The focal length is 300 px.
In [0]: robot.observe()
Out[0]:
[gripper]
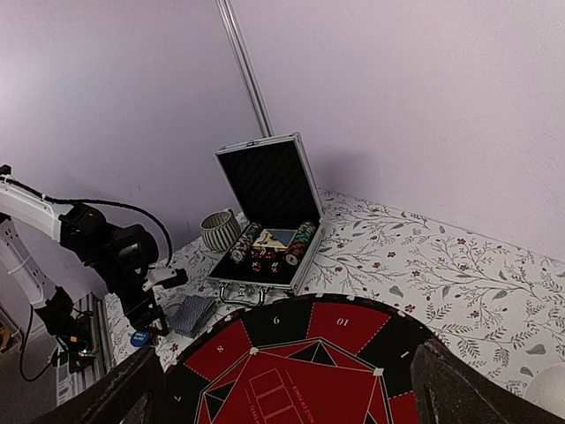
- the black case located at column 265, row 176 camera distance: 0.667 m
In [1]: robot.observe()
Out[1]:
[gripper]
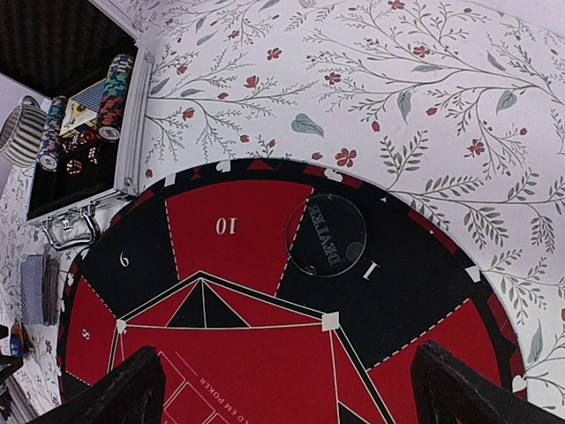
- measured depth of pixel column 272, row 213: 0.234 m
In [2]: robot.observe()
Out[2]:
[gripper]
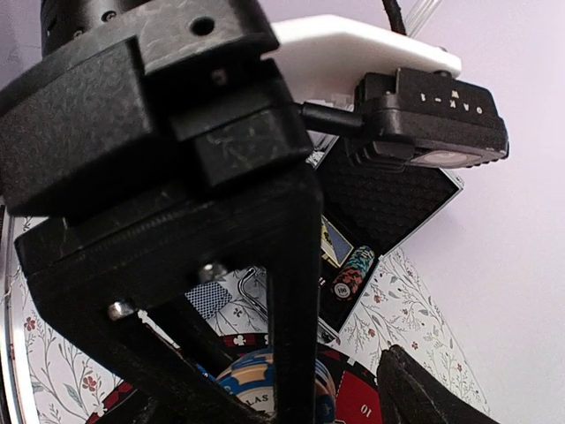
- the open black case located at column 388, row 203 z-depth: 0.479 m
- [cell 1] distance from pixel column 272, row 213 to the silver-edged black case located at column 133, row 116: 0.197 m
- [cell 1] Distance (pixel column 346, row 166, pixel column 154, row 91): 0.251 m
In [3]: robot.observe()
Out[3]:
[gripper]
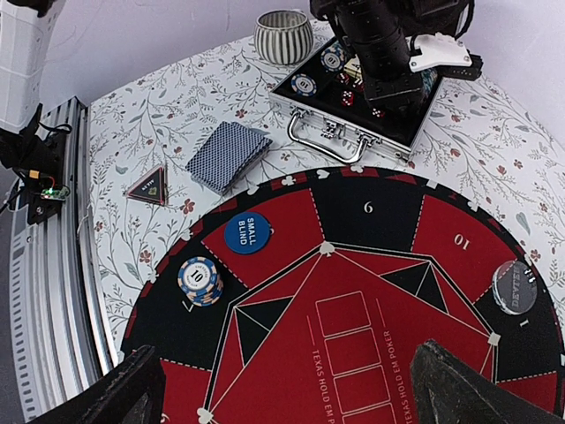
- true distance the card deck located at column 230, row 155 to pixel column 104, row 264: 0.202 m
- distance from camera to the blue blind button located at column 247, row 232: 0.313 m
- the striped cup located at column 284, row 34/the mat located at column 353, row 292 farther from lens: the striped cup
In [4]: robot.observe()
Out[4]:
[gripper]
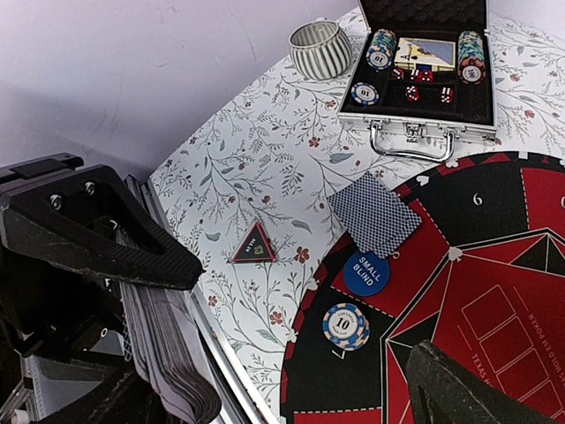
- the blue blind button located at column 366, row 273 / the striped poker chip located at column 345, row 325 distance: 0.059 m
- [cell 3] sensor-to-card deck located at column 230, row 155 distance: 0.346 m
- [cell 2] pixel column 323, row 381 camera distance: 0.083 m
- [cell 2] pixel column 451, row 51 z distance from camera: 0.519 m
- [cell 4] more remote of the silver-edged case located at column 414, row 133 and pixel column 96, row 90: pixel column 96, row 90
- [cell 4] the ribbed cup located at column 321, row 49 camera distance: 0.400 m
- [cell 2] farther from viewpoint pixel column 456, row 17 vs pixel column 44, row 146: pixel column 456, row 17
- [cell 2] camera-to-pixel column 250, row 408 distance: 0.068 m
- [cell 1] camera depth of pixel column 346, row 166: 0.228 m
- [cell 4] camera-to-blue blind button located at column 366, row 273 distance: 0.293 m
